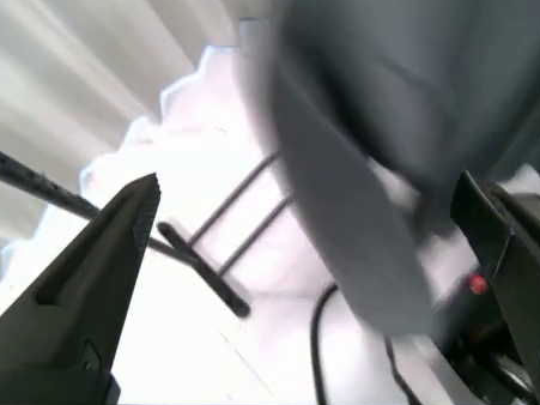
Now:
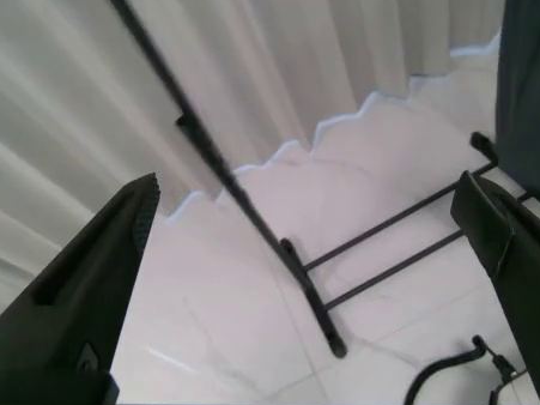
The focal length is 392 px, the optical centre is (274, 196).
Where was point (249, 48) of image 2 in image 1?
[47, 31]
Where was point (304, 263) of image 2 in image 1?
[186, 238]
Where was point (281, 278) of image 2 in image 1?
[169, 262]
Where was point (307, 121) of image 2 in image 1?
[146, 96]
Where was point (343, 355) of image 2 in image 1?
[246, 314]
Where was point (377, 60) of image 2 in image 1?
[199, 12]
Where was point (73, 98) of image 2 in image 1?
out of view
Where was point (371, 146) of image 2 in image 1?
[220, 103]
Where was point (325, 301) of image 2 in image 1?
[216, 269]
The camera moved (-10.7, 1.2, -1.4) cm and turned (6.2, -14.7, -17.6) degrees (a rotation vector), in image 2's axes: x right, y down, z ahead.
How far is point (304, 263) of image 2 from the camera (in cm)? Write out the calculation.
In image 1: (186, 238)
Lens distortion: small
With the camera's turn undone = (186, 238) rotated by (-6.2, 14.7, 17.6) degrees = (271, 266)
Parallax in x = 271 − 304 = -33 px
Pixels from centre = 271 − 274 = -3 px
Depth = (focal length × move right − pixels from centre × move ahead) ÷ parallax = (392 × (-10.7) − (-3) × (-1.4)) ÷ (-33) = (-4194.4 − 4.2) ÷ (-33) = -4198.6 ÷ (-33) = 127.2 cm
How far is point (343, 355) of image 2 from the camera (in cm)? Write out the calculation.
In image 1: (246, 314)
Lens distortion: small
With the camera's turn undone = (246, 314) rotated by (-6.2, 14.7, 17.6) degrees = (304, 363)
Parallax in x = 304 − 343 = -39 px
Pixels from centre = 304 − 274 = 30 px
Depth = (focal length × move right − pixels from centre × move ahead) ÷ parallax = (392 × (-10.7) − 30 × (-1.4)) ÷ (-39) = (-4194.4 − (-42)) ÷ (-39) = -4152.4 ÷ (-39) = 106.5 cm
